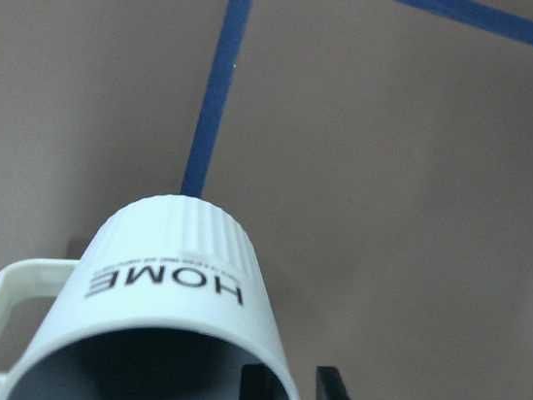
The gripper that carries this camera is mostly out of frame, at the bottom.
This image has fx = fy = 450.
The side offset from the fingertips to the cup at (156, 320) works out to 3.8 centimeters to the left.
